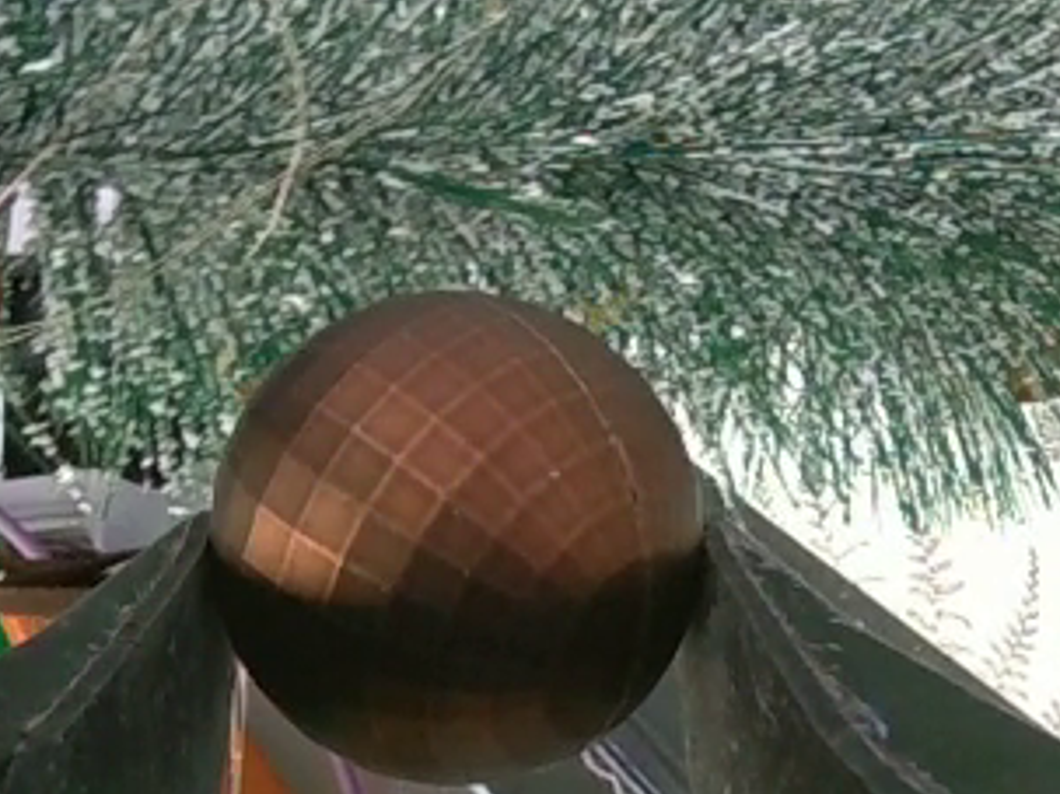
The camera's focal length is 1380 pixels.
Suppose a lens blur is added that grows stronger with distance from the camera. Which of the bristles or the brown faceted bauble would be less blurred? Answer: the brown faceted bauble
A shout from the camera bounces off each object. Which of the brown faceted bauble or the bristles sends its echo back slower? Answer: the bristles
